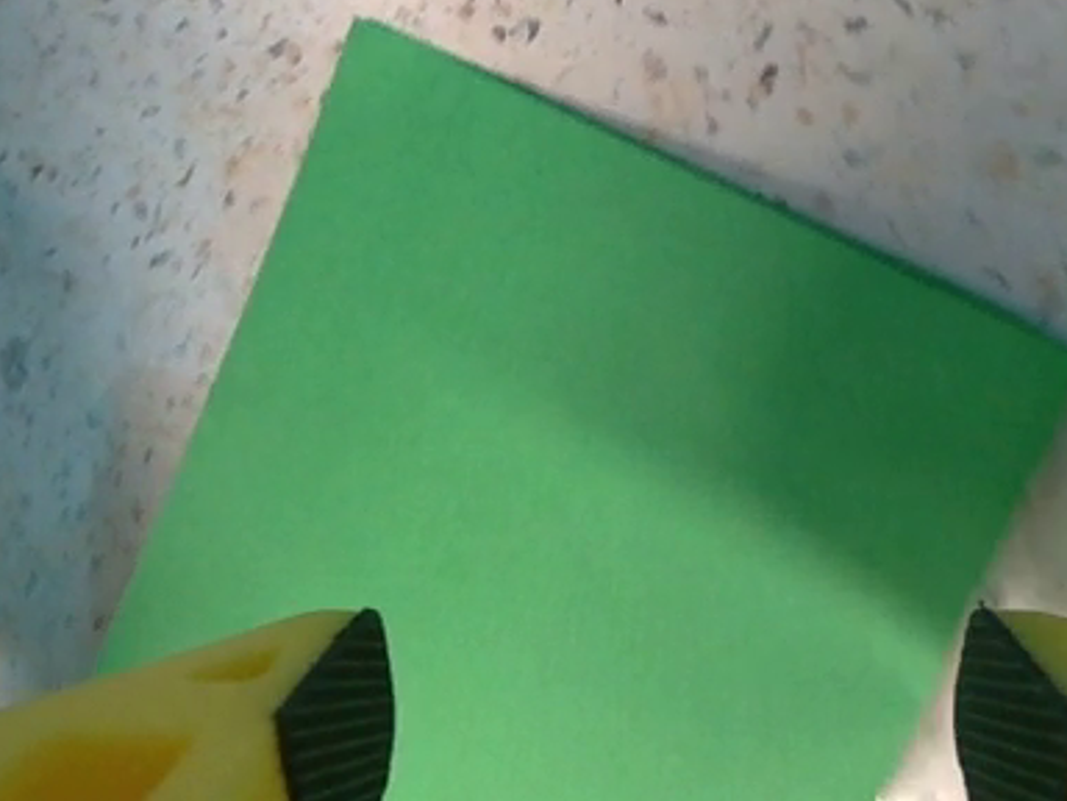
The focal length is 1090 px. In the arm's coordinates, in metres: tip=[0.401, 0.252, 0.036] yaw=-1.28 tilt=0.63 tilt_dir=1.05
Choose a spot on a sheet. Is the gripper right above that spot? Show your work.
Sheet: at (598, 502)
Spot straight below the gripper: (786, 577)
Offset right in the image ~ -0.023 m
Offset up in the image ~ 0.006 m
Image right, in the arm's axes = (cos(yaw), sin(yaw)) = (cos(-1.28), sin(-1.28)) = (0.287, -0.958)
Image up, in the arm's axes = (-sin(yaw), cos(yaw)) = (0.958, 0.287)
Move = offset right * image right + offset up * image up = -0.023 * (0.287, -0.958) + 0.006 * (0.958, 0.287) = (-0.001, 0.024) m
Goal = tip + move = (0.401, 0.252) + (-0.001, 0.024) = (0.400, 0.276) m
Distance to move = sqrt((-0.001)**2 + 0.024**2) = 0.024 m
Lined up (within 0.02 m)? 0.024 >= 0.02, so no
